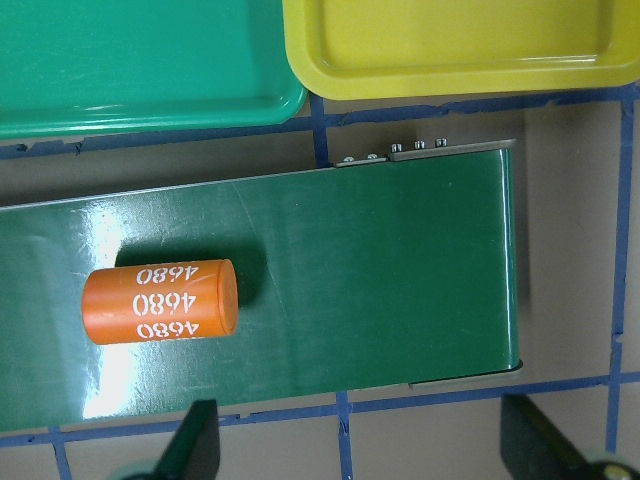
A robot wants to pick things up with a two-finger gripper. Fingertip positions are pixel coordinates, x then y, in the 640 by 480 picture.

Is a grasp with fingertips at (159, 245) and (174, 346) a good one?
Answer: Yes

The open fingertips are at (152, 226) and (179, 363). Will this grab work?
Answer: Yes

